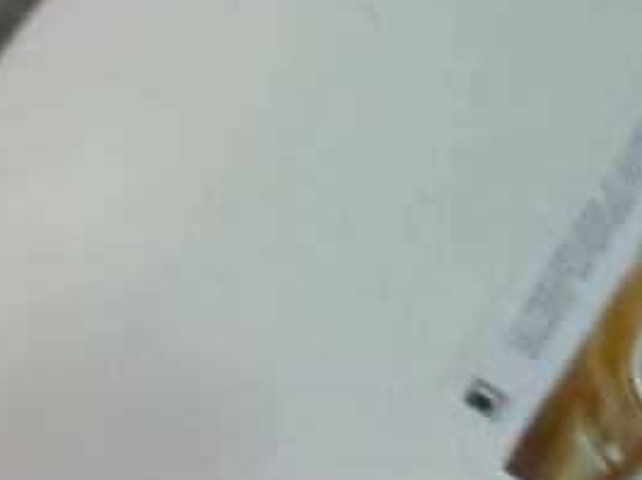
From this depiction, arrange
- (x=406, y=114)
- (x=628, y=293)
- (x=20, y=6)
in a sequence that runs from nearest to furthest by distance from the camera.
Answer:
(x=628, y=293)
(x=406, y=114)
(x=20, y=6)

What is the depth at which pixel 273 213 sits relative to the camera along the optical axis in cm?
48.5

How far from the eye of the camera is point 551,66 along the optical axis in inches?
17.49

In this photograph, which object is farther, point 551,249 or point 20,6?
point 20,6

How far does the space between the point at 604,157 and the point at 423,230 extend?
0.203 ft

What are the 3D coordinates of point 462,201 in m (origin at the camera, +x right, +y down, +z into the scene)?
(0.043, -0.012, 0.444)

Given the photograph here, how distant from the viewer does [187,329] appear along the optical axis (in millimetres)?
487

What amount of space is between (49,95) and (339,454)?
211 mm

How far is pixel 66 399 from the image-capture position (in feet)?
1.656

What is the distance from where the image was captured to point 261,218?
487mm

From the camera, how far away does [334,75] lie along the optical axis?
0.493m

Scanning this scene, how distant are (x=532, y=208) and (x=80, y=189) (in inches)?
7.34

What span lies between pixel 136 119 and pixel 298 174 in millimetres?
82

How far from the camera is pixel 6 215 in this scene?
55.8cm

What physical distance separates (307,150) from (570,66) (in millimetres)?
96

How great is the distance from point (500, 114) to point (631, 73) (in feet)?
0.143

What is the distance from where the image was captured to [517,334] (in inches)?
16.30

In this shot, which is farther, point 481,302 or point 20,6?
point 20,6

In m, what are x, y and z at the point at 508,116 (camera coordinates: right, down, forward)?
(0.057, -0.038, 0.446)

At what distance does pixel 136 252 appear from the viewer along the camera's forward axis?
20.21 inches

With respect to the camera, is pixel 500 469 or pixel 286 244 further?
pixel 286 244

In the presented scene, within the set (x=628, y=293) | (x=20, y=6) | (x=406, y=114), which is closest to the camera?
(x=628, y=293)

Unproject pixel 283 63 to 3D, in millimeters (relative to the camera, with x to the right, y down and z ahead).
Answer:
(-13, -61, 509)
